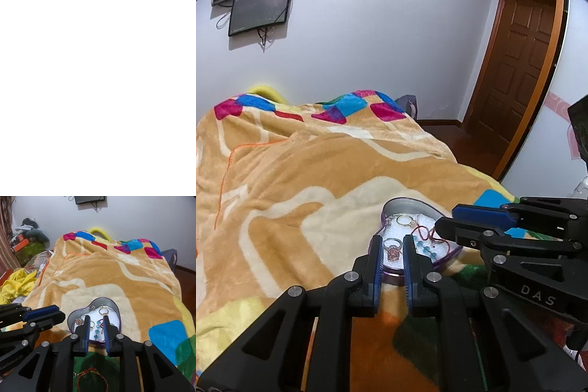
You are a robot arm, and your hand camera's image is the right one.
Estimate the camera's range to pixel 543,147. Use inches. Looks like 31.9 in.
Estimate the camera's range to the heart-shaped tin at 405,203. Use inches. Looks like 8.9 in.
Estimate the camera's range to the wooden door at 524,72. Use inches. Looks like 43.0 in.
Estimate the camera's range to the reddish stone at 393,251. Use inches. Looks like 7.0 in.
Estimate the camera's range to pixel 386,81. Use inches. Looks like 52.3 in.
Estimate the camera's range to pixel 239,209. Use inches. Looks like 7.6 in.
